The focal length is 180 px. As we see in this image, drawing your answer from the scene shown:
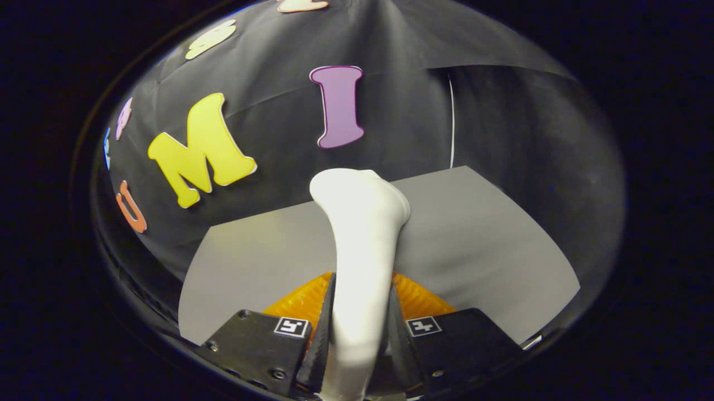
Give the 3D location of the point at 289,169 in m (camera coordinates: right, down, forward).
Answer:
(-0.212, -0.112, 0.484)

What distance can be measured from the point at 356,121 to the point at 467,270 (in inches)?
18.99

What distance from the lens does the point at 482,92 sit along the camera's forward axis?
270 millimetres

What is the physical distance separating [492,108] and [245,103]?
62.1 cm

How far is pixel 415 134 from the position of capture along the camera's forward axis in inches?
19.12

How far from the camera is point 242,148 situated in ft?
1.292

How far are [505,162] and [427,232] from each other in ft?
1.195

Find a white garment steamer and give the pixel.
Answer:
(361, 245)

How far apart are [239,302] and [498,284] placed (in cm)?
25.7

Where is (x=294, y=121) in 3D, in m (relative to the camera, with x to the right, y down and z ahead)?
(-0.180, -0.249, 0.405)

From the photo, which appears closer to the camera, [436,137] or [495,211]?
[495,211]

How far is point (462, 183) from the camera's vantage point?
0.722 feet

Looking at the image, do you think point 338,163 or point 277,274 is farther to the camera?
point 338,163

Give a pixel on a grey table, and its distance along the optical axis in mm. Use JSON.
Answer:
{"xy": [480, 245], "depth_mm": 140}

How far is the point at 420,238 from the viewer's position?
167 millimetres

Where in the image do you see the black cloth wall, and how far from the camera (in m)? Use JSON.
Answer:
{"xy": [268, 100], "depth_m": 0.342}

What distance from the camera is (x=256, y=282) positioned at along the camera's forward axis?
152mm

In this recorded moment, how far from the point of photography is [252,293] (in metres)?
0.140

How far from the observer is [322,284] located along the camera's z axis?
0.116m

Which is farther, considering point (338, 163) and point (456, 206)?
point (338, 163)
